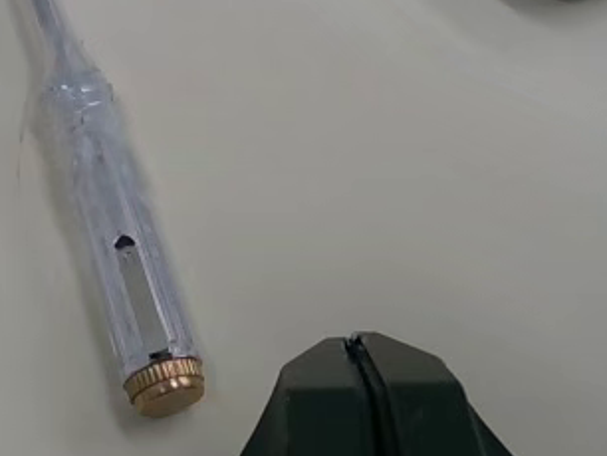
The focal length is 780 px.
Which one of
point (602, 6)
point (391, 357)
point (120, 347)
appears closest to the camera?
point (391, 357)

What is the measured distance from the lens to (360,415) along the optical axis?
0.236 ft

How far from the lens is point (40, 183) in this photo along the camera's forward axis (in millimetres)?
149

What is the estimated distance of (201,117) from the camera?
16.5cm

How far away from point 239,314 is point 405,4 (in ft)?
0.310

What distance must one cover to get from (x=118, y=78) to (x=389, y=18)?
67 millimetres

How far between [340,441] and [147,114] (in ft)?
0.359

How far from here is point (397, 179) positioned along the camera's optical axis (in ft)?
0.544

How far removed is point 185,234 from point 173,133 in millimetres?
24

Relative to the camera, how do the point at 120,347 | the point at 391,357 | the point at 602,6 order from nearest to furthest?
the point at 391,357 < the point at 120,347 < the point at 602,6

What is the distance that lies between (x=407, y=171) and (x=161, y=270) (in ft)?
0.193

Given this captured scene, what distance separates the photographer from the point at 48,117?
0.513 ft

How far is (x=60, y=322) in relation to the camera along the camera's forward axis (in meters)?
0.135

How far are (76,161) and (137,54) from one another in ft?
0.113

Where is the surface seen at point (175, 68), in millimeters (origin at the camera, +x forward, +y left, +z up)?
(171, 28, 34)

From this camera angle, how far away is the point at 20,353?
5.15 inches

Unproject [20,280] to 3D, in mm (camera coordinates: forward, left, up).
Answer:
(138, 51, -10)

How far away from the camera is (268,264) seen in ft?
0.488

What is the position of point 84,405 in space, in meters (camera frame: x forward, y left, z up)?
(0.128, 0.037, -0.030)

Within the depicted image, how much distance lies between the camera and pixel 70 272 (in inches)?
5.50

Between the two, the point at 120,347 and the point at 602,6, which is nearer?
the point at 120,347
